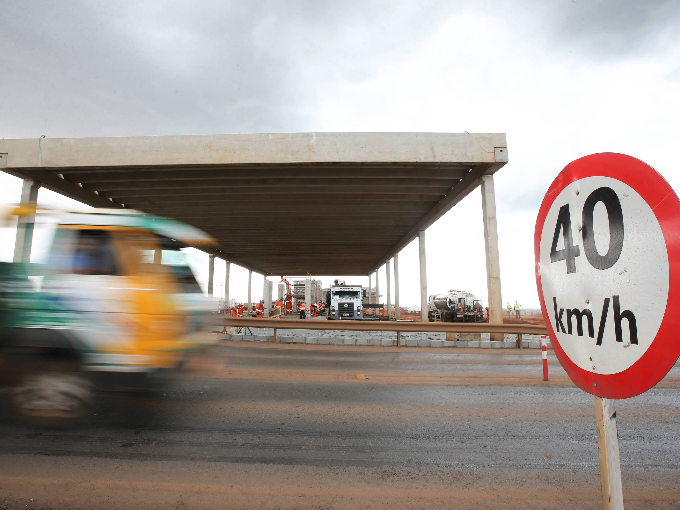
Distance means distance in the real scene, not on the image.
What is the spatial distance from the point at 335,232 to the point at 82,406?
934 inches

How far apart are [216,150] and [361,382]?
40.7ft

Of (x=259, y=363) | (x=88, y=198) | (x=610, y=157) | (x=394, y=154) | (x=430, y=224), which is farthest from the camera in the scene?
(x=430, y=224)

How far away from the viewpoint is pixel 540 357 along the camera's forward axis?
31.0 feet

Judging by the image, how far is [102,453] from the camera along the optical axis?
304cm

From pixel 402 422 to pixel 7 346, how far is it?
14.2ft

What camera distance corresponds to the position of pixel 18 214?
393 centimetres

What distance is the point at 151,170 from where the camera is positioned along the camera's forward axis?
15.2 m

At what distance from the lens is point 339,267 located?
154 ft

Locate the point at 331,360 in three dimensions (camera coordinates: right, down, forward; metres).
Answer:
(-0.22, 2.53, 8.18)

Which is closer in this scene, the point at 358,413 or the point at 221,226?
the point at 358,413

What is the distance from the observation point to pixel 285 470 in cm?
283

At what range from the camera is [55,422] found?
349 centimetres

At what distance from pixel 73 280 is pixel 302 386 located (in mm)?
3519

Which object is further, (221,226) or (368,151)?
(221,226)

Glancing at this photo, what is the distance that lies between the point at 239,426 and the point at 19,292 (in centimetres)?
275

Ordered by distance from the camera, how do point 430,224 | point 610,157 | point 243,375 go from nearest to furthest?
point 610,157 < point 243,375 < point 430,224

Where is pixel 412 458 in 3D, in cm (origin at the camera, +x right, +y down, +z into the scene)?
(65, 185, 312)

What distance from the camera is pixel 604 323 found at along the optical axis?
137 cm

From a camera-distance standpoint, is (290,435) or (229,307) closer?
(290,435)

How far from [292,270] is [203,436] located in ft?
151

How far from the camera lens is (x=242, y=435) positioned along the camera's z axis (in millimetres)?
3501

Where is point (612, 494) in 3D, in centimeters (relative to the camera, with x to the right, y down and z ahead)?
(119, 104, 151)
